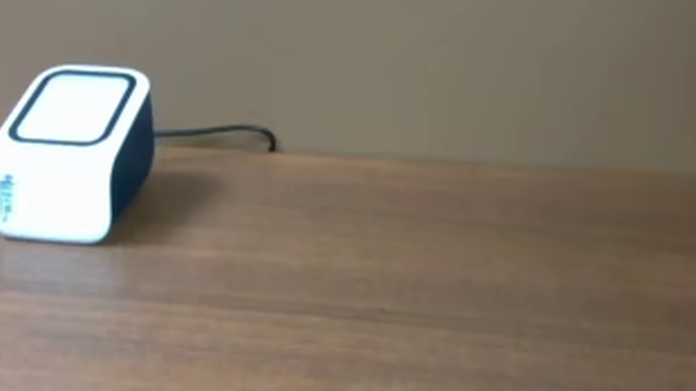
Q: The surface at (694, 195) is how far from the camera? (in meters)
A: 0.592 m.
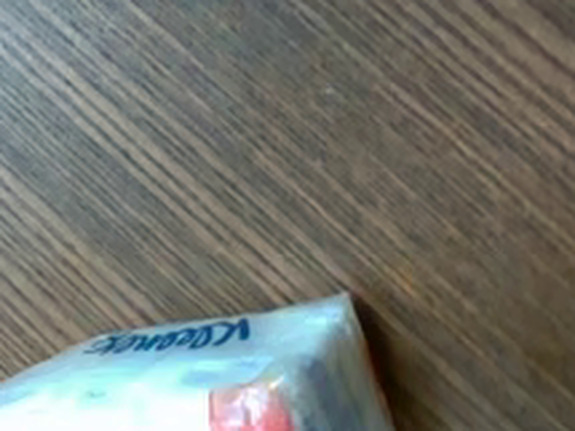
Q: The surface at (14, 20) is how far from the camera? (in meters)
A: 0.123 m.
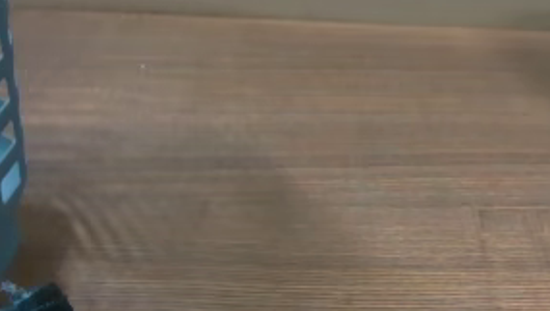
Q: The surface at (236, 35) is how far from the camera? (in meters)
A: 0.599 m.
